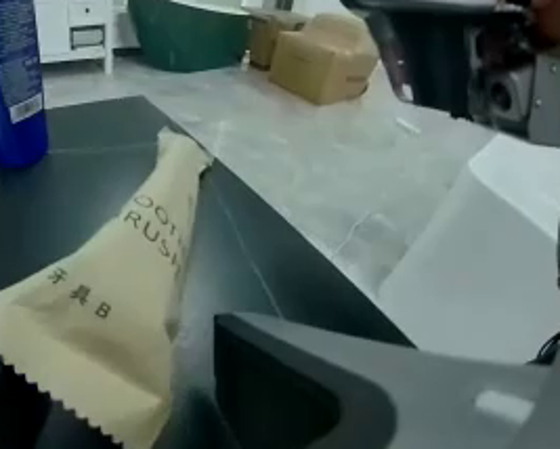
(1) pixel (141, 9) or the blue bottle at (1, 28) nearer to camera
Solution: the blue bottle at (1, 28)
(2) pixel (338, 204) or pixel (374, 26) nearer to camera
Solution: pixel (374, 26)
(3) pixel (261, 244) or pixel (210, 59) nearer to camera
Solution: pixel (261, 244)
